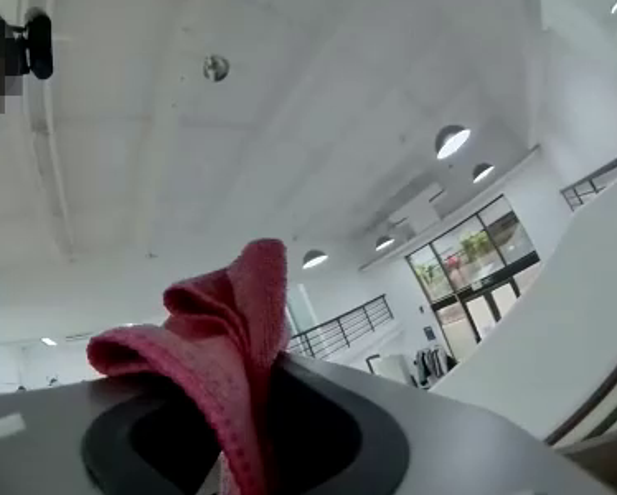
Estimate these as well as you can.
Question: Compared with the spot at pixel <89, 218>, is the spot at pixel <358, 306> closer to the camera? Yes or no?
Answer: No

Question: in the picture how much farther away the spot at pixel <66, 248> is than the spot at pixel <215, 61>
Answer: 1.35 m

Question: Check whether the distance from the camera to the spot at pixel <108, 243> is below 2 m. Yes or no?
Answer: No

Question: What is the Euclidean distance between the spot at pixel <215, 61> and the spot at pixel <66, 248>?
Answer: 3.58 m

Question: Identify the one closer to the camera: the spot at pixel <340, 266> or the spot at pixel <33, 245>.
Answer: The spot at pixel <33, 245>

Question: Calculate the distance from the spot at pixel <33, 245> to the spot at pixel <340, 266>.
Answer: 6.74 m

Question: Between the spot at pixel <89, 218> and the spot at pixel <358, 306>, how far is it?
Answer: 6.44 m

